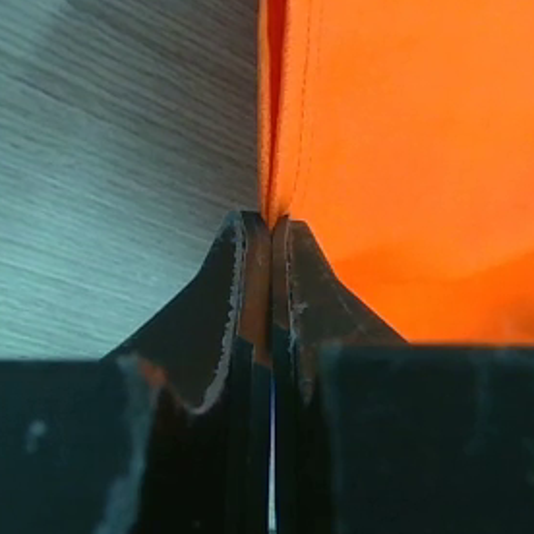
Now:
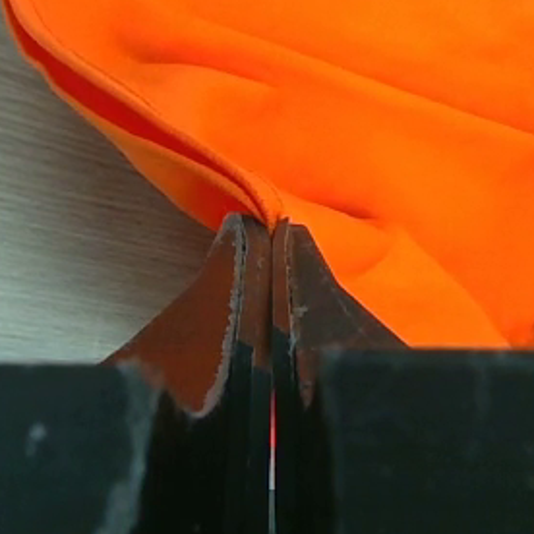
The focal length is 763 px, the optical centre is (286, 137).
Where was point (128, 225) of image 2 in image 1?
hidden
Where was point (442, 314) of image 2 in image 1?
out of view
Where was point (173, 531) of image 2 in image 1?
on the gripper
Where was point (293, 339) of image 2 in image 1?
on the gripper
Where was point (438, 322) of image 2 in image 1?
out of view
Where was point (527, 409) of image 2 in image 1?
on the gripper
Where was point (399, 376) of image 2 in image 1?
on the gripper
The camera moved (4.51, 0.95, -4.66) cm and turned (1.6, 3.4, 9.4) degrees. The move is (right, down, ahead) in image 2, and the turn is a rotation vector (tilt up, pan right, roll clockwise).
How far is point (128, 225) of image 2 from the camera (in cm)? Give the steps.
Same point in image 1: hidden, so can't triangulate
Depth ≈ 34.0 cm
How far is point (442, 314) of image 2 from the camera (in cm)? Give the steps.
Same point in image 1: out of view, so can't triangulate
Depth ≈ 42.7 cm
